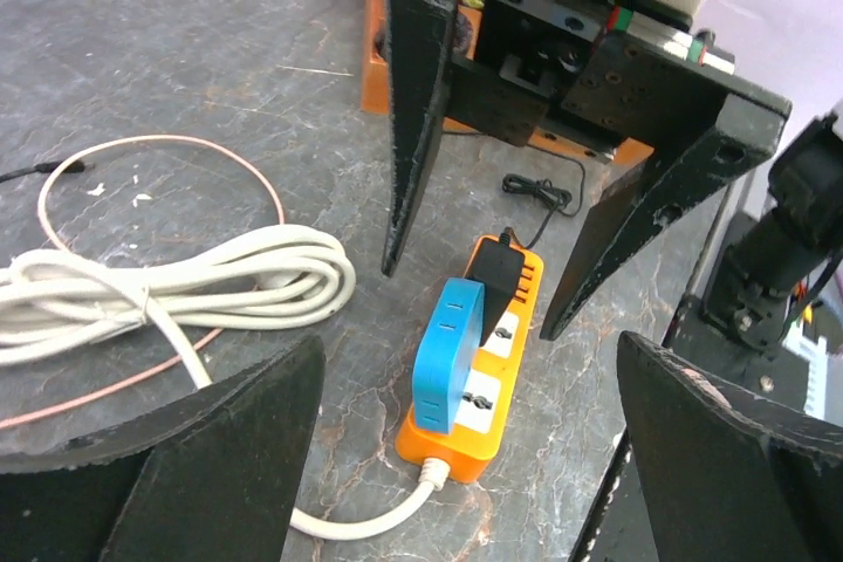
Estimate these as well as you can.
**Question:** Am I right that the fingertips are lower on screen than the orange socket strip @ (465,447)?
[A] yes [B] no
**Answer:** [B]

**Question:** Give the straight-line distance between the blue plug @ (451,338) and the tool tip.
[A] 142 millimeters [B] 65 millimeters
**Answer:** [B]

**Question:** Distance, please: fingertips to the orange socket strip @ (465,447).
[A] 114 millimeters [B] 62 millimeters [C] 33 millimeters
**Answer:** [A]

